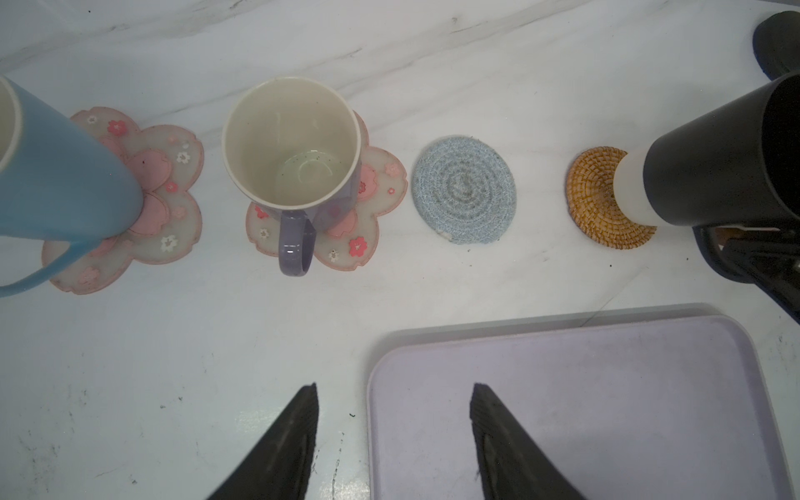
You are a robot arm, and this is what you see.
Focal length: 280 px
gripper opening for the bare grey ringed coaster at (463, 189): 11.0cm
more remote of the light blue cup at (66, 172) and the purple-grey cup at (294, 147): The purple-grey cup
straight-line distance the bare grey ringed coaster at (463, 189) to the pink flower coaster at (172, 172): 27.1cm
